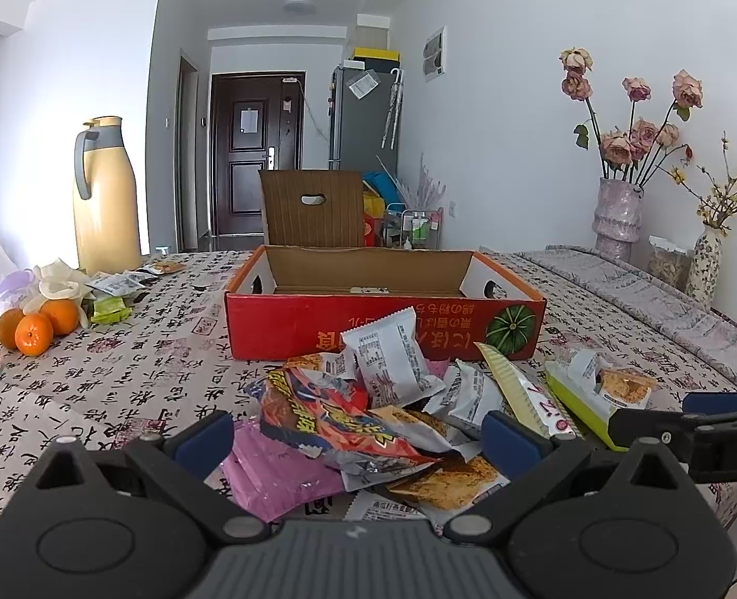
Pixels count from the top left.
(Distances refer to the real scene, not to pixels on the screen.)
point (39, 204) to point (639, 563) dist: 3.52 m
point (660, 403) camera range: 0.32 m
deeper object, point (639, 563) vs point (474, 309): Point (474, 309)
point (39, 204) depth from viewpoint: 2.20 m
